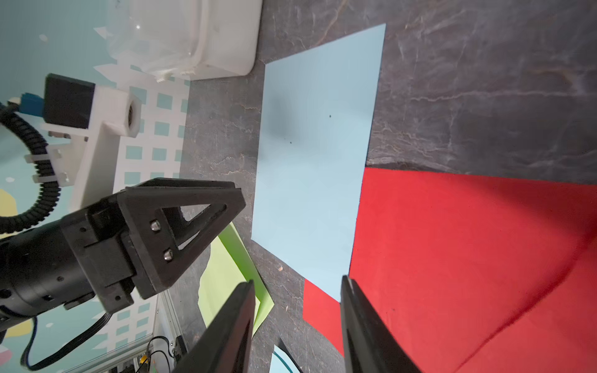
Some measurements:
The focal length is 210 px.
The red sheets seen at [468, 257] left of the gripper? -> No.
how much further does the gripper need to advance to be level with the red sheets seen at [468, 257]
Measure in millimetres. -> 28
